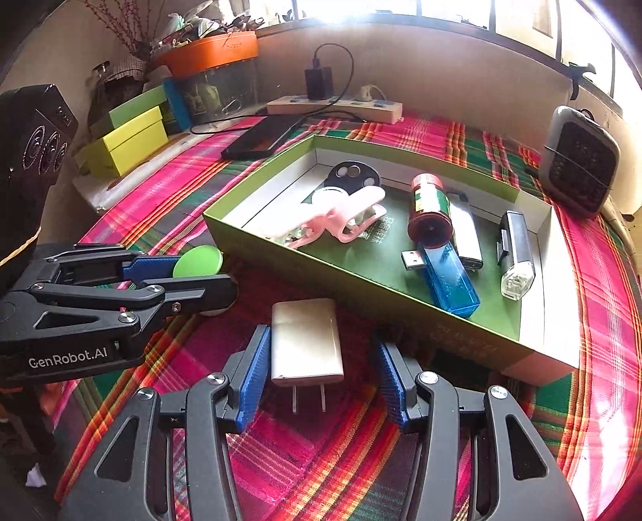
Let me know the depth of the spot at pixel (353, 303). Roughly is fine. ~13 cm
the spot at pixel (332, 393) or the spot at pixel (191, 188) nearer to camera the spot at pixel (332, 393)
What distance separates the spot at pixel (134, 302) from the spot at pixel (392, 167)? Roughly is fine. ~22 cm
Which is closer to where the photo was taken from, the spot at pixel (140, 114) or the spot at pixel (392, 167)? the spot at pixel (392, 167)
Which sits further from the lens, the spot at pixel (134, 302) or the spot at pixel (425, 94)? the spot at pixel (425, 94)
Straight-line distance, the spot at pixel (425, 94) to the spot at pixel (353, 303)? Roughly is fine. ~46 cm
